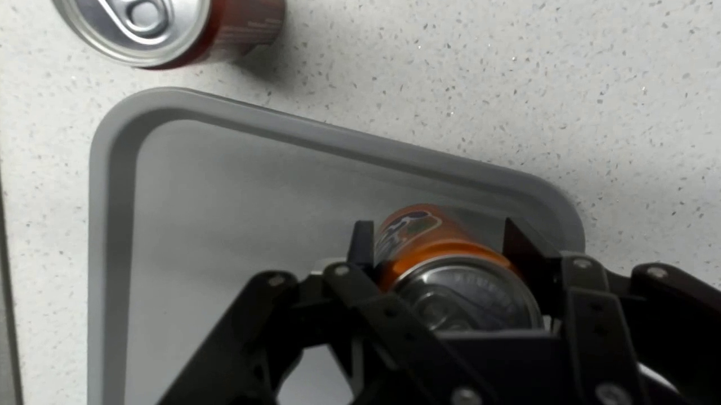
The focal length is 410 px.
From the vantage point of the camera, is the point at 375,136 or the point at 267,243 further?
the point at 267,243

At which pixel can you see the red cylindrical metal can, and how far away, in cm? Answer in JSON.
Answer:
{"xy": [174, 28], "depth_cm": 13.9}

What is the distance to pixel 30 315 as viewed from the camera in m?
0.310

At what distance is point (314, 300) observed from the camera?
11.8cm

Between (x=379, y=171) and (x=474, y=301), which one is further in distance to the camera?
(x=379, y=171)

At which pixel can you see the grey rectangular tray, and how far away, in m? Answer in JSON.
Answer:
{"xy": [225, 224], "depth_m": 0.276}

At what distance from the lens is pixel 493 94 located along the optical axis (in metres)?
0.240

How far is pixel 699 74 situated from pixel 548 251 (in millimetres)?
180

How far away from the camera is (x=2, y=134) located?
10.34 inches

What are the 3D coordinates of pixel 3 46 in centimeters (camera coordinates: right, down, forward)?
(-21.2, -9.2, 24.4)

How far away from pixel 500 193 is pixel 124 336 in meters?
0.288

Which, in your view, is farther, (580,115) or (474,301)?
(580,115)

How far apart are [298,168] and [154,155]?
0.301ft

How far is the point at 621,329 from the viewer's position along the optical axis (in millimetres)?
90

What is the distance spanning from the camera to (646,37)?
225 mm

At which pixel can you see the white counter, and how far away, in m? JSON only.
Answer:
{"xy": [479, 79], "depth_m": 0.237}

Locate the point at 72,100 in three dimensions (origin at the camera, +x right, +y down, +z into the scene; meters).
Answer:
(-0.178, -0.062, 0.254)

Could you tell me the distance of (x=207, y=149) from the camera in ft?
0.847

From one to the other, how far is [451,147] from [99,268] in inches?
9.58

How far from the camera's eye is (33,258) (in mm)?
293
